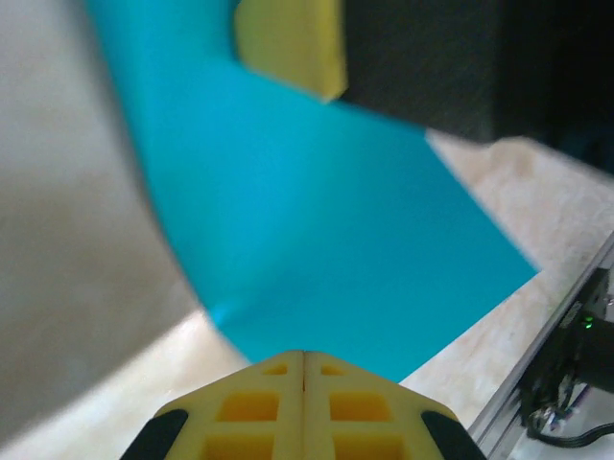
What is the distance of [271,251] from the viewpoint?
124mm

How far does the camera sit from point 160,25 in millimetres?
92

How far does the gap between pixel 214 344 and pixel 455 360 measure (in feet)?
0.532

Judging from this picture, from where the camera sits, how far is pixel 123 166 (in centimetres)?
9.2

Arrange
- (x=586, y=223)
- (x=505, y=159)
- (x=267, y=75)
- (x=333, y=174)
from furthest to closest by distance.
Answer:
(x=586, y=223), (x=505, y=159), (x=333, y=174), (x=267, y=75)

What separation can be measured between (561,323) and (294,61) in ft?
1.216

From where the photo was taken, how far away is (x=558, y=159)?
27.6cm

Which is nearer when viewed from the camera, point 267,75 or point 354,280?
point 267,75

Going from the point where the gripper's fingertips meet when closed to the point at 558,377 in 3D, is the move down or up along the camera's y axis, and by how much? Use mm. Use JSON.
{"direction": "down", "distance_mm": 90}

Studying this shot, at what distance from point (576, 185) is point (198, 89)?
333mm

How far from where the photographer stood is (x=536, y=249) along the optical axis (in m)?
0.276

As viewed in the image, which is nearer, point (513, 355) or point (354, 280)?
point (354, 280)

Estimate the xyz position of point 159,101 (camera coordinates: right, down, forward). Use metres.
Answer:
(-0.036, -0.033, 0.095)

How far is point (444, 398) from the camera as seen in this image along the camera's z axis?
220 mm

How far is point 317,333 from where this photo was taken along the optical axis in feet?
0.467

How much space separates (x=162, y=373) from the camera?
0.107 m

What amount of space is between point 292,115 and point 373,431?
0.093m

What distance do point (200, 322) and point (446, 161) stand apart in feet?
0.448

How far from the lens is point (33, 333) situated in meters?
0.085

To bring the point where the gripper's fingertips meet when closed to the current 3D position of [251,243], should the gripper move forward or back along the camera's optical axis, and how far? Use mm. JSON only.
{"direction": "forward", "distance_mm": 25}

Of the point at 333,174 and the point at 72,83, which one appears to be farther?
the point at 333,174

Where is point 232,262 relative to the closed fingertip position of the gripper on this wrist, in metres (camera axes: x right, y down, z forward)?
(-0.022, -0.025, 0.022)

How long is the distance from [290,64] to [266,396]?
0.072 metres

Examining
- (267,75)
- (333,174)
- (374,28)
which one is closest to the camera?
(374,28)

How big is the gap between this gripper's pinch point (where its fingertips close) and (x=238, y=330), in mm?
34

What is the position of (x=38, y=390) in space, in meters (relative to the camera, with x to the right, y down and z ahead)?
(-0.062, 0.037, 0.088)

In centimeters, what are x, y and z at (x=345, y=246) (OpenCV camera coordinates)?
(1.7, 0.5, 14.5)
